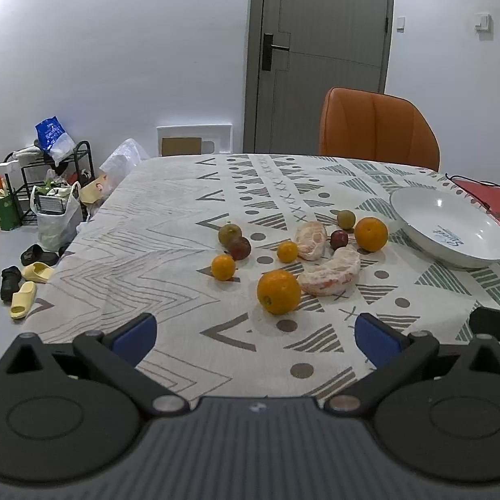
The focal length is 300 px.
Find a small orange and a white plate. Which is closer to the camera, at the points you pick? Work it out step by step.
Small orange: pixel (277, 291), depth ≈ 25.2 cm
White plate: pixel (441, 223), depth ≈ 42.6 cm
Comparison: 25.2 < 42.6
Answer: small orange
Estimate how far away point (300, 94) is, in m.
1.66
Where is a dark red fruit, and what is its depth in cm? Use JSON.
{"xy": [340, 238], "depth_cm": 34.9}
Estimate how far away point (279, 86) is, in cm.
163.3
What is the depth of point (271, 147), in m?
1.84
